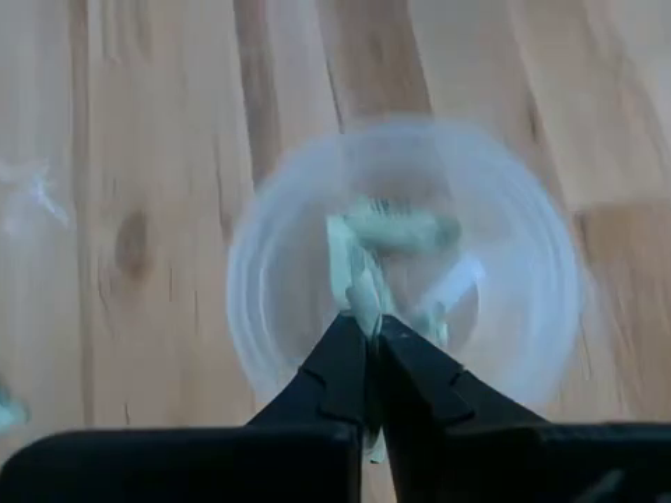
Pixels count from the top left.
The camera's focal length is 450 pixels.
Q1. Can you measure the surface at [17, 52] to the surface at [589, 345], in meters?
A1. 0.339

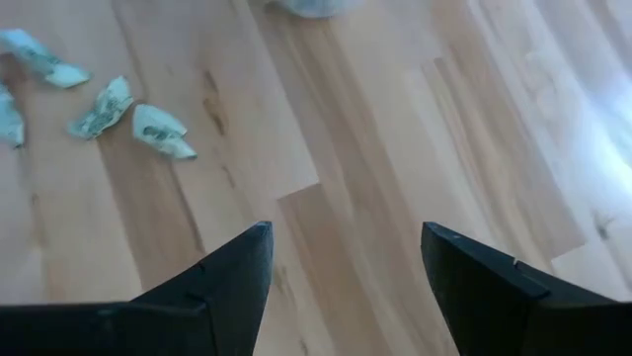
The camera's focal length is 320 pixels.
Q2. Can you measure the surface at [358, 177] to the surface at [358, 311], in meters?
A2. 0.089

